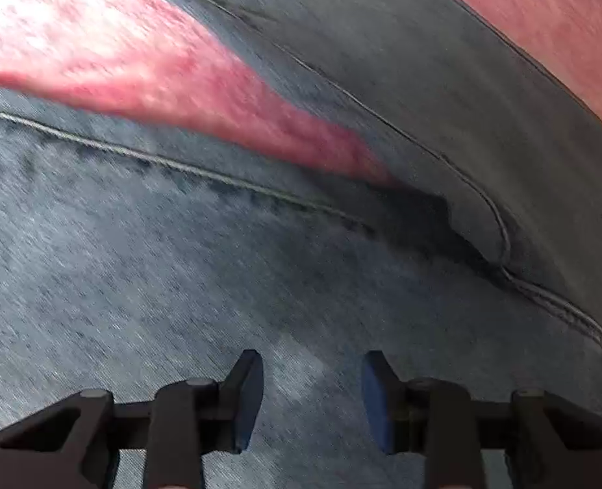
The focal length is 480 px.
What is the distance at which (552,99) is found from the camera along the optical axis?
0.330 meters

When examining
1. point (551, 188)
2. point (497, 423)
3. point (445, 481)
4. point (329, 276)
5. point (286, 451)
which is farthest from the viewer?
point (551, 188)

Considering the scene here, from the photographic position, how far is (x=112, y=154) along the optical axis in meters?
0.189

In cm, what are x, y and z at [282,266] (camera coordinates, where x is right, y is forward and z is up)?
(-0.7, 19.7, -0.9)

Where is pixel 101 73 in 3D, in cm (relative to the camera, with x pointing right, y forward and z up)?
(-9.7, 21.1, 8.3)

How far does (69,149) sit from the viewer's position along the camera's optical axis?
18.4cm

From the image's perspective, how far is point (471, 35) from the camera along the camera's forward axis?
1.057 ft

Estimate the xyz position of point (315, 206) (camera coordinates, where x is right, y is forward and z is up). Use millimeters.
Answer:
(6, 213, 17)

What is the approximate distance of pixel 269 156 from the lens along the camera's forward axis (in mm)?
216

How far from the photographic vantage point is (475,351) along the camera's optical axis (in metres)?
0.212

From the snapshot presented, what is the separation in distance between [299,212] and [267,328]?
0.053m

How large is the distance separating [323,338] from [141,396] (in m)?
0.074

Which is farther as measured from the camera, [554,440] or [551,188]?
[551,188]

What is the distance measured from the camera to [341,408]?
182 mm

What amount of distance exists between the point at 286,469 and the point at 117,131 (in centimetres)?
15.3

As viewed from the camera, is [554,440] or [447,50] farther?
[447,50]

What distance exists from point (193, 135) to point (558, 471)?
0.611ft

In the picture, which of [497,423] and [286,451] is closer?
[497,423]

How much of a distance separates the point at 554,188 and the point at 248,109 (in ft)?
0.654

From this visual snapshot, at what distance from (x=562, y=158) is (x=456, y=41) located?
112 millimetres

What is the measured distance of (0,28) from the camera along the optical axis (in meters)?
0.200

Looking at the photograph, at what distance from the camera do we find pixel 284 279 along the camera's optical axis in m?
0.195

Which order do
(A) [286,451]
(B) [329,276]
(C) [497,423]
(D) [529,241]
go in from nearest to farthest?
(C) [497,423]
(A) [286,451]
(B) [329,276]
(D) [529,241]
